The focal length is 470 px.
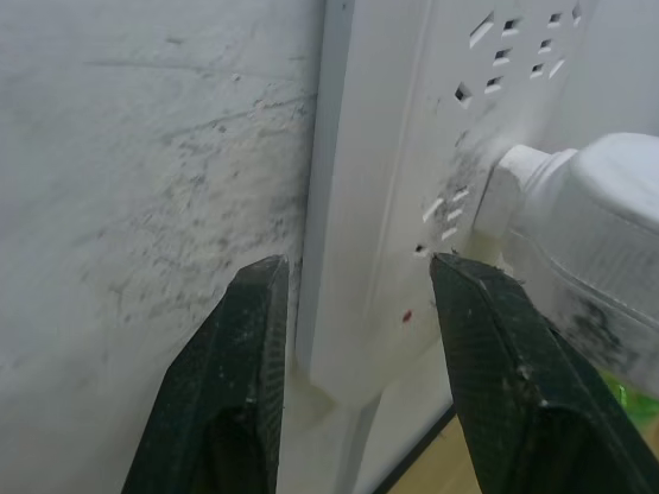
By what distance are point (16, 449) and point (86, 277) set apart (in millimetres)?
38

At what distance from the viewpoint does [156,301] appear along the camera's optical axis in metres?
0.099

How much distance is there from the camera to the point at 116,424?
3.98 inches

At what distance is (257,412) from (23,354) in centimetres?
5.0

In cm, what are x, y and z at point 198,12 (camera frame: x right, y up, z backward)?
(-2.2, 3.9, -7.5)

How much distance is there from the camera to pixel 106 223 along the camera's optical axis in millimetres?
82

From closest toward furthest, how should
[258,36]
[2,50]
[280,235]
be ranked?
[2,50] → [258,36] → [280,235]

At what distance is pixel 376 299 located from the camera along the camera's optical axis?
120mm

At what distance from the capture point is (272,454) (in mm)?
70

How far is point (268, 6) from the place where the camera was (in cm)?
8.3

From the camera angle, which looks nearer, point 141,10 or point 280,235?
point 141,10

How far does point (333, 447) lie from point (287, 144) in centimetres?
14.9

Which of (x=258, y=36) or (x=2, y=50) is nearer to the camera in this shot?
(x=2, y=50)

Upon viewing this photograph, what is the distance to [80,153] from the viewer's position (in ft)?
0.241

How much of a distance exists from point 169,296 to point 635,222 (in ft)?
0.311

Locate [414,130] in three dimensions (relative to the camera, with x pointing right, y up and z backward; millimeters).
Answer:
(18, 24, -97)

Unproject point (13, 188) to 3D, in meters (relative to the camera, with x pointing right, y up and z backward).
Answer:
(-0.048, 0.009, -0.069)

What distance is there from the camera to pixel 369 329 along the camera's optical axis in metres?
0.124

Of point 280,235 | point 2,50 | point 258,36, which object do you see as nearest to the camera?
point 2,50

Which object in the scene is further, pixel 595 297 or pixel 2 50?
pixel 595 297

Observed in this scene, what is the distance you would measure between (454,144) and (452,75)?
0.059ft

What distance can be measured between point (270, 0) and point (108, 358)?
0.254 feet

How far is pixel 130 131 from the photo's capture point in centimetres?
7.7
